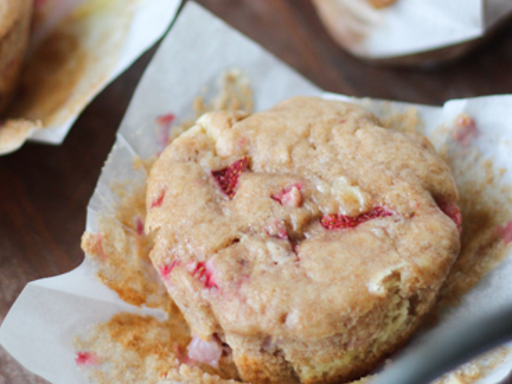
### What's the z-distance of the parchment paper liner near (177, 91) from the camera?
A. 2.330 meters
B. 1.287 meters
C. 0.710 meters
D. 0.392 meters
D

